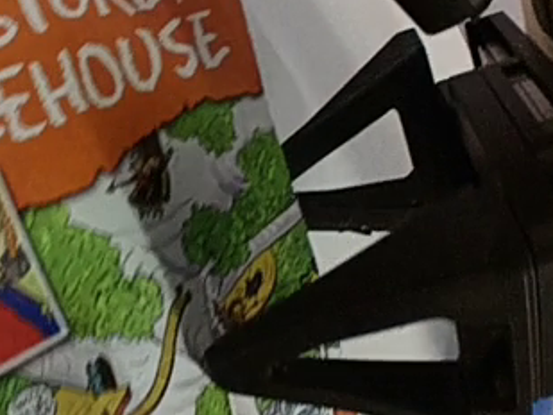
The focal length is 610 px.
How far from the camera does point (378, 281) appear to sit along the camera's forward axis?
12.1 cm

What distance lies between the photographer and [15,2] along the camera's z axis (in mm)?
120

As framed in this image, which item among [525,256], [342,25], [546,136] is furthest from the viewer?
[342,25]

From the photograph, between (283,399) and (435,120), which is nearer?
(283,399)

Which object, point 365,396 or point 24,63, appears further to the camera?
point 365,396

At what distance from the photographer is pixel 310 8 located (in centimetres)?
27.4

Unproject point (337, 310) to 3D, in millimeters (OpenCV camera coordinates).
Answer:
(13, 21, 124)

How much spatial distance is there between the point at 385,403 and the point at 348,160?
14.1 cm

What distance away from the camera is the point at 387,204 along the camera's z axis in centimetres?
19.3

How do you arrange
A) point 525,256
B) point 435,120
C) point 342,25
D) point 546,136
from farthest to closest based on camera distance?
1. point 342,25
2. point 435,120
3. point 546,136
4. point 525,256

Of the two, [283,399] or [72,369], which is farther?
[283,399]

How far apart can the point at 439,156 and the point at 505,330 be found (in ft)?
0.229

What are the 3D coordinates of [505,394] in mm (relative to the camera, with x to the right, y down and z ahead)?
(53, 41, 128)

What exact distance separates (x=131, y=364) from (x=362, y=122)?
0.320ft

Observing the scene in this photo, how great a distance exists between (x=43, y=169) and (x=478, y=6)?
9.2cm

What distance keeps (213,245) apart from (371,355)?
128mm

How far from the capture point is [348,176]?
0.858 feet

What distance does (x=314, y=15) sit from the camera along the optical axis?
0.274 m

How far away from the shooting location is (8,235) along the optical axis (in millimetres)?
112

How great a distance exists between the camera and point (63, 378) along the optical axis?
0.116m

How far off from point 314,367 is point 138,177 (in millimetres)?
61

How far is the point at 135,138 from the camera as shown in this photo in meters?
0.136

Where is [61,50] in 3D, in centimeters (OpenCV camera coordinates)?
(-4.7, -3.5, 12.7)
